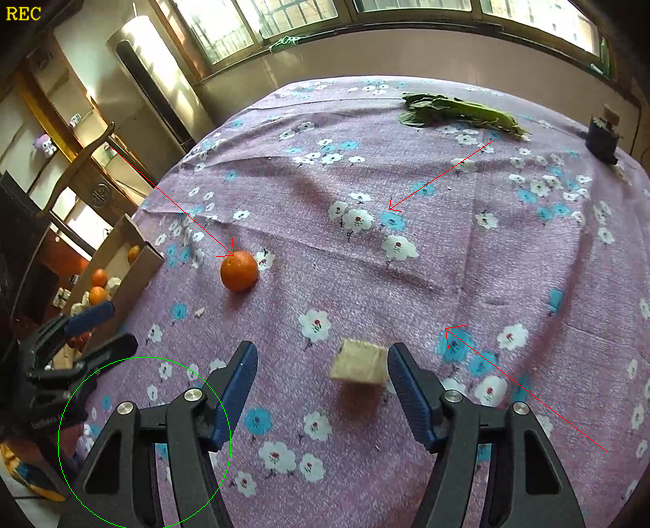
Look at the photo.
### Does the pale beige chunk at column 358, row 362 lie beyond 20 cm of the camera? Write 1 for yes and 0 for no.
0

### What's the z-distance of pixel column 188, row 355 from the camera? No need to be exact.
Roughly 20 cm.

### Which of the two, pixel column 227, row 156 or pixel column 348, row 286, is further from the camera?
pixel column 227, row 156

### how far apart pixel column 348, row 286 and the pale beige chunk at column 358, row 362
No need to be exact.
Approximately 7 cm.

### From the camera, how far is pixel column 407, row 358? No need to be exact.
Somewhere near 9 cm.

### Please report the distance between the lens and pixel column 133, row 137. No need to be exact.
Roughly 129 cm.

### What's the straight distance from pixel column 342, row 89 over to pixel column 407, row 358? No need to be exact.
Roughly 54 cm.

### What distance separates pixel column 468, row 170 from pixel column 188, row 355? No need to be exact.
Approximately 32 cm.

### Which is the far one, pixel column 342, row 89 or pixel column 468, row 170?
Pixel column 342, row 89 is the more distant one.

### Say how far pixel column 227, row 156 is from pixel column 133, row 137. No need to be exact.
Roughly 183 cm in a straight line.

